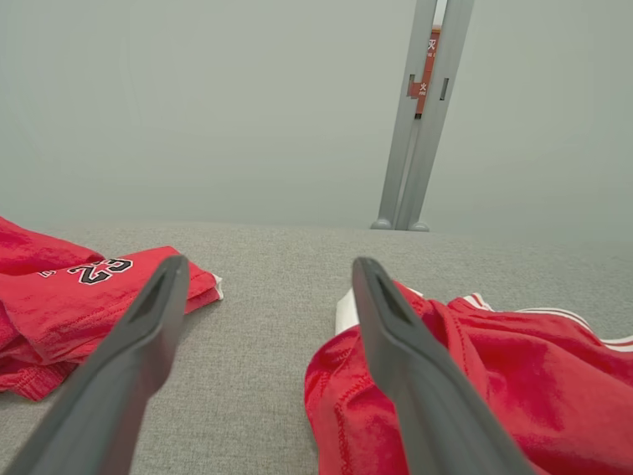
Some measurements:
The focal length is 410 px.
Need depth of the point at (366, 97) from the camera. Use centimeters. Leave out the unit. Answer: 70.2
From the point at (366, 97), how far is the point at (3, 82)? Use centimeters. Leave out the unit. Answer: 62.1
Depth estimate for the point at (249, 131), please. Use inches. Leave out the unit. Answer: 28.0
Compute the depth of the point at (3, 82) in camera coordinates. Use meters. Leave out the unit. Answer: 0.630
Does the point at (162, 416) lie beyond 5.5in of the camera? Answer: yes
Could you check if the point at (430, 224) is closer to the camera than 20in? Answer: no
